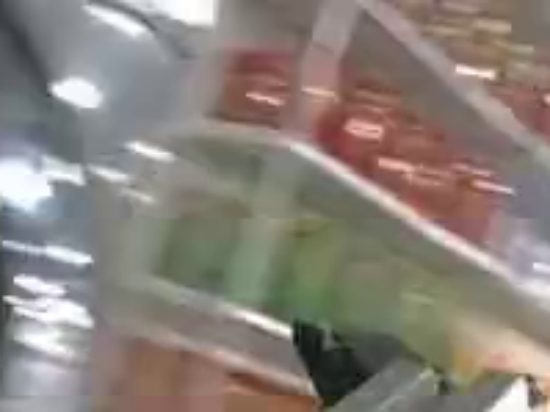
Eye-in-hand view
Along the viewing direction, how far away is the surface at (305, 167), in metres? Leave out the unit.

1.78

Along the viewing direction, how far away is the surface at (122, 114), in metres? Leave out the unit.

0.70

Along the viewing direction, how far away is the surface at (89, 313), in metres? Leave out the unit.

0.70

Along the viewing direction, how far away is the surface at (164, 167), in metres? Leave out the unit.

0.74

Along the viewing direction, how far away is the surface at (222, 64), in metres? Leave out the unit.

1.87

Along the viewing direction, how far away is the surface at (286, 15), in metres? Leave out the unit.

1.84

